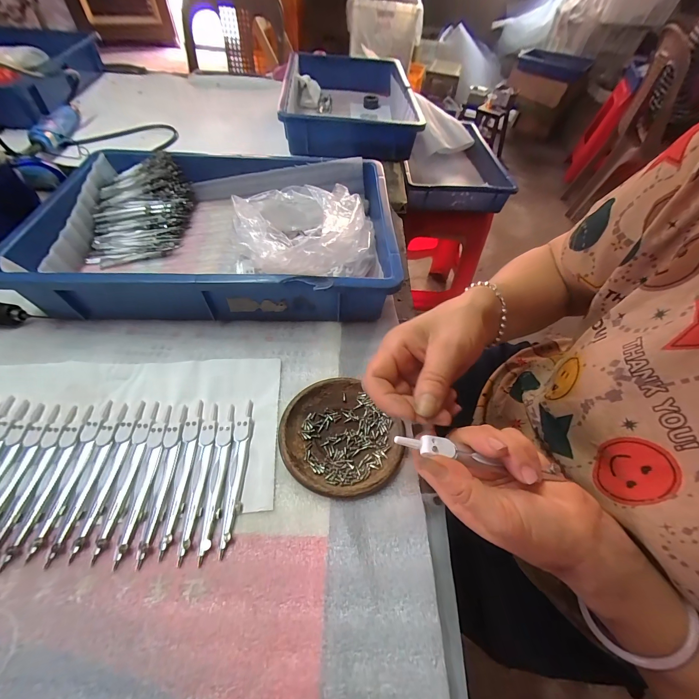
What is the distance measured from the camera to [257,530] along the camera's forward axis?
255 mm

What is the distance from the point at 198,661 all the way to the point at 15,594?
0.15 meters

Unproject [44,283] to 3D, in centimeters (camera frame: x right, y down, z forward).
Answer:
(-30.7, -6.6, 31.1)

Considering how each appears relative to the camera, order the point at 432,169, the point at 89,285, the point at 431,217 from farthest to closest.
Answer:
the point at 432,169, the point at 431,217, the point at 89,285

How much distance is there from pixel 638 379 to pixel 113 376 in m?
0.47

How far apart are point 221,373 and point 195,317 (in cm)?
9.3

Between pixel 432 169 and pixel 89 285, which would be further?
pixel 432 169

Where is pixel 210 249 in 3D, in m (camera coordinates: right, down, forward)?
(-0.201, -0.146, 0.448)

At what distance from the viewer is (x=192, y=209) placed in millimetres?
513

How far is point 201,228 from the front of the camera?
483 millimetres

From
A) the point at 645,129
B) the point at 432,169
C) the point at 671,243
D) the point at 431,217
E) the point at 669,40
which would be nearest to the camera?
the point at 671,243

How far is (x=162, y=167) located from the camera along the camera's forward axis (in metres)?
0.46

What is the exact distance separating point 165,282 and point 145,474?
18.3cm

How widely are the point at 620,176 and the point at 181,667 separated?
7.625 feet

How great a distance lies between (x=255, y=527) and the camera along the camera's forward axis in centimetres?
25.6

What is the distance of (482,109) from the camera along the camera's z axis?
6.729ft

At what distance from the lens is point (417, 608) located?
0.21 m

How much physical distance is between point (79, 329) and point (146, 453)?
194 mm

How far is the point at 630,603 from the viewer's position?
19.0cm

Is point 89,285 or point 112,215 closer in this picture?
point 89,285

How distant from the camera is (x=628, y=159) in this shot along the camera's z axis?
5.052 ft

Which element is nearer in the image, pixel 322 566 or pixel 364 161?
pixel 322 566

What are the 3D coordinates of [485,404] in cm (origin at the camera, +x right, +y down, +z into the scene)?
(17.8, 7.2, 40.5)
